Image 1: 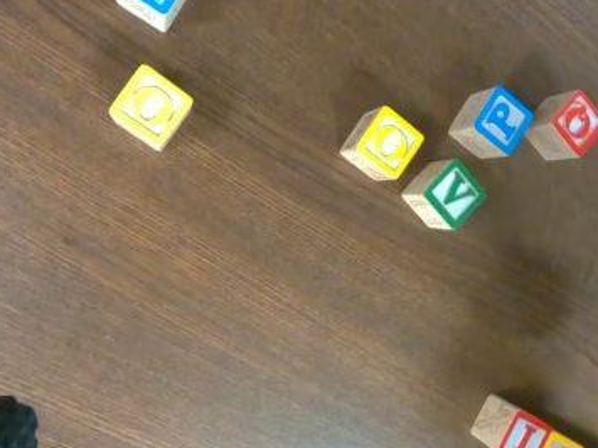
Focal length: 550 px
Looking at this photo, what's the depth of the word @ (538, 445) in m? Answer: Estimated at 0.334 m.
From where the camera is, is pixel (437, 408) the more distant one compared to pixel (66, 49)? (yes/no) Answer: Yes
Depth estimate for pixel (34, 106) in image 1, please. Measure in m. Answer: The depth is 0.287 m.
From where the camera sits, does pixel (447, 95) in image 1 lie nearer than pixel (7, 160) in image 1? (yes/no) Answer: No
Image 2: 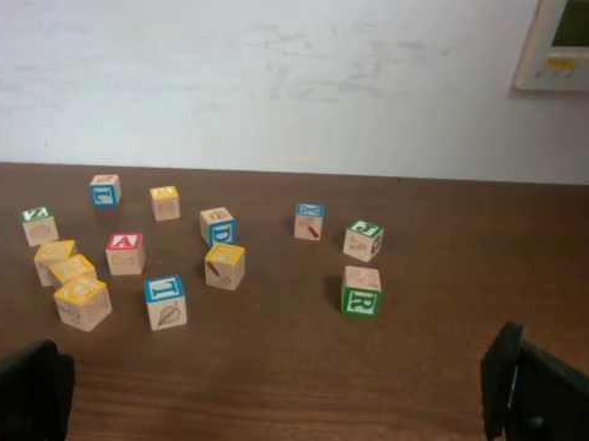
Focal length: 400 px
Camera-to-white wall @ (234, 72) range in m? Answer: Depth: 0.547 m.
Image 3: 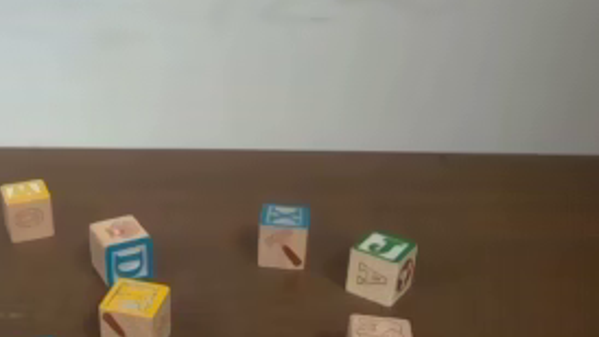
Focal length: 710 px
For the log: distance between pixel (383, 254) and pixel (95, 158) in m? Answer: 0.287 m or so.
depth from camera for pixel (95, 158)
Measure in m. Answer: Looks like 0.599 m.
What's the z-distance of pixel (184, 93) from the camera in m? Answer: Roughly 0.610 m.
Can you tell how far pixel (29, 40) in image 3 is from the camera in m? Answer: Pixel (29, 40) in image 3 sits about 0.573 m away.
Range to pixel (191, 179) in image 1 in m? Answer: It's about 0.307 m away.
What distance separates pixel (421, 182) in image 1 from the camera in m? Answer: I'd say 0.321 m.
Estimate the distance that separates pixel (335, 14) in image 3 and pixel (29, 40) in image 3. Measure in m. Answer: My estimate is 0.252 m.
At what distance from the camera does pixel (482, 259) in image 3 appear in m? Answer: About 0.496 m from the camera.
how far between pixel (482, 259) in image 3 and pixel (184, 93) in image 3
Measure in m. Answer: Straight line: 0.277 m.
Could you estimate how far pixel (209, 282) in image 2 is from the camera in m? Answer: About 0.377 m from the camera.
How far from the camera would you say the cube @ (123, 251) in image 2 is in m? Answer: The depth is 0.369 m.
